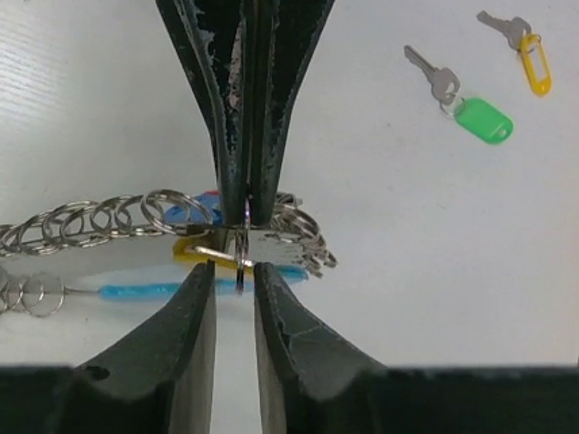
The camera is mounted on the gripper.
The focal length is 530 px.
<question>Suppose another picture is butted against this photo's right edge. Is the yellow tag located at (535, 62) nearer that shared border than the opposite edge?</question>
<answer>yes</answer>
<question>With x growing to the right, is centre_x minus the green-tagged key located at (475, 115)'s x less than zero?</question>
<answer>yes</answer>
<question>Pushing it toward the image centre, which direction does the green-tagged key located at (475, 115) go: right or left?</question>
<answer>left</answer>
